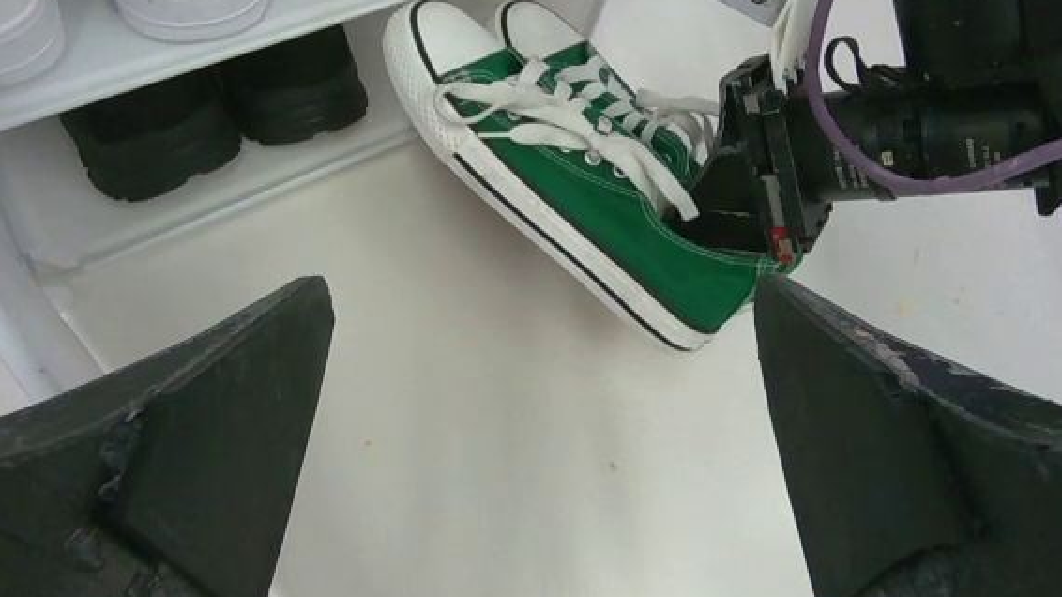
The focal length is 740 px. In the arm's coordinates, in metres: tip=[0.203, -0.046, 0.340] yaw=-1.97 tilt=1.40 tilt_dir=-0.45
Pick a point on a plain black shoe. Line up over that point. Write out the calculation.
Plain black shoe: at (156, 136)
Where the gripper would land: (408, 500)
Offset right in the image: about -0.166 m
Offset up in the image: about 0.186 m
Image right, in the arm's axes = (cos(yaw), sin(yaw)) = (cos(-1.97), sin(-1.97)) = (-0.389, -0.921)
Image up, in the arm's axes = (-sin(yaw), cos(yaw)) = (0.921, -0.389)
Move = offset right * image right + offset up * image up = -0.166 * (-0.389, -0.921) + 0.186 * (0.921, -0.389) = (0.236, 0.081) m
New position = tip + move = (0.203, -0.046) + (0.236, 0.081) = (0.439, 0.035) m
Length of the move = sqrt(0.236^2 + 0.081^2) = 0.250 m
Lined up before the move (within 0.02 m)? 0.250 >= 0.02, so no
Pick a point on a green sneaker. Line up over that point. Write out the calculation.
Green sneaker: at (578, 183)
Where the gripper would land: (408, 500)
Offset right in the image: about 0.068 m
Offset up in the image: about 0.145 m
Image right, in the arm's axes = (cos(yaw), sin(yaw)) = (cos(-1.97), sin(-1.97)) = (-0.389, -0.921)
Image up, in the arm's axes = (-sin(yaw), cos(yaw)) = (0.921, -0.389)
Move = offset right * image right + offset up * image up = 0.068 * (-0.389, -0.921) + 0.145 * (0.921, -0.389) = (0.107, -0.119) m
New position = tip + move = (0.203, -0.046) + (0.107, -0.119) = (0.310, -0.165) m
Length of the move = sqrt(0.107^2 + (-0.119)^2) = 0.160 m
Lined up before the move (within 0.02 m)? 0.160 >= 0.02, so no
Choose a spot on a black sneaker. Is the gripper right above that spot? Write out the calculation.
Black sneaker: at (295, 92)
Where the gripper would land: (408, 500)
Offset right in the image: about -0.096 m
Offset up in the image: about 0.234 m
Image right, in the arm's axes = (cos(yaw), sin(yaw)) = (cos(-1.97), sin(-1.97)) = (-0.389, -0.921)
Image up, in the arm's axes = (-sin(yaw), cos(yaw)) = (0.921, -0.389)
Move = offset right * image right + offset up * image up = -0.096 * (-0.389, -0.921) + 0.234 * (0.921, -0.389) = (0.253, -0.003) m
New position = tip + move = (0.203, -0.046) + (0.253, -0.003) = (0.456, -0.049) m
Length of the move = sqrt(0.253^2 + (-0.003)^2) = 0.253 m
Lined up (within 0.02 m)? 0.253 >= 0.02, so no
